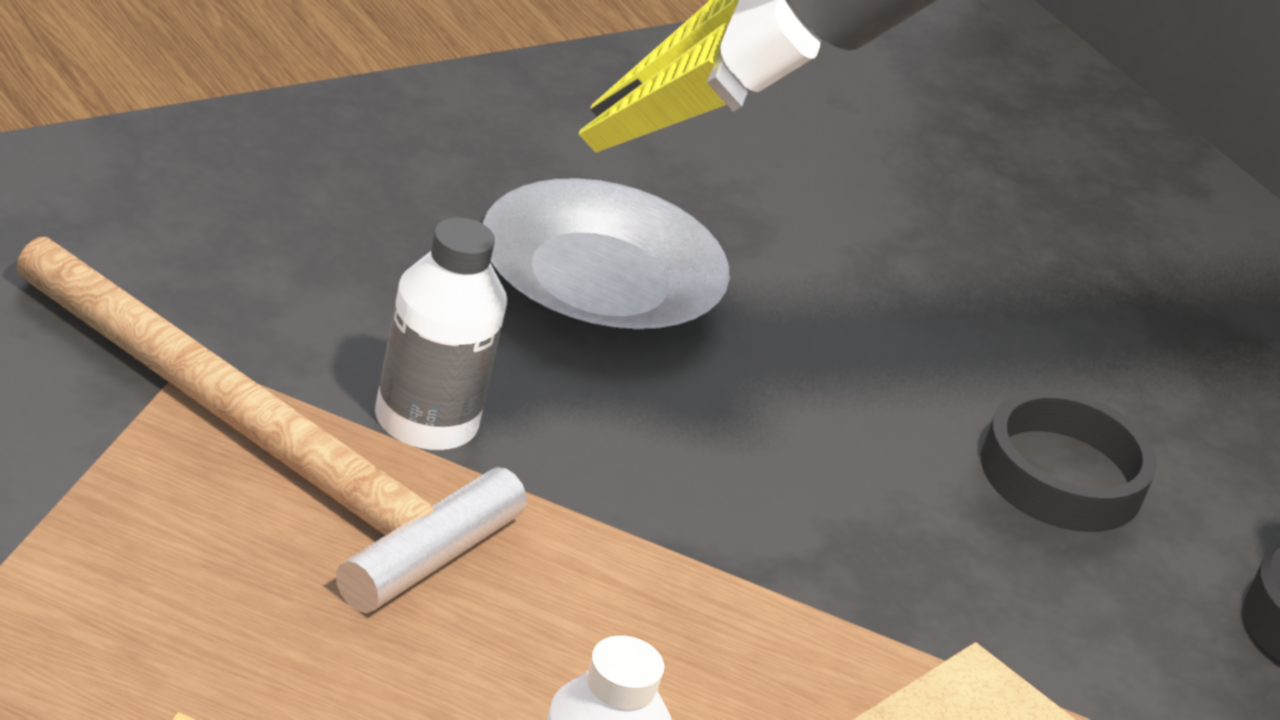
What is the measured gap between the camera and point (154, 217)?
1.524 metres

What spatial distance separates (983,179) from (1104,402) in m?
0.221

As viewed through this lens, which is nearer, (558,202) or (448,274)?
(448,274)

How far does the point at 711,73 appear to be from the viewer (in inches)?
47.16

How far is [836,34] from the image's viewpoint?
119.2cm

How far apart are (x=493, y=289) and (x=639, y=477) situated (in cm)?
13.1

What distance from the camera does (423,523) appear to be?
1327mm

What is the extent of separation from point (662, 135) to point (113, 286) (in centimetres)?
40.9

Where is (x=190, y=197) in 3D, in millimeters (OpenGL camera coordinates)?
(-250, 90, -1546)

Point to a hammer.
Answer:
(289,437)

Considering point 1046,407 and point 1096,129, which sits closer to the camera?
point 1046,407

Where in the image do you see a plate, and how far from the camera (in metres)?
[606, 253], 1.581 metres

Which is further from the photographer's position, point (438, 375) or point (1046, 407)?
point (1046, 407)

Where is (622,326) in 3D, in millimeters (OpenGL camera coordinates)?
(-9, 18, -1501)

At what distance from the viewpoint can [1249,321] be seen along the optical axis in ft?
5.493

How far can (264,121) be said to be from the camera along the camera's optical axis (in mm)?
1623

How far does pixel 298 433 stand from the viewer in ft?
4.477

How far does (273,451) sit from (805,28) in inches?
14.24

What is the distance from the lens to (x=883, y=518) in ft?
4.751
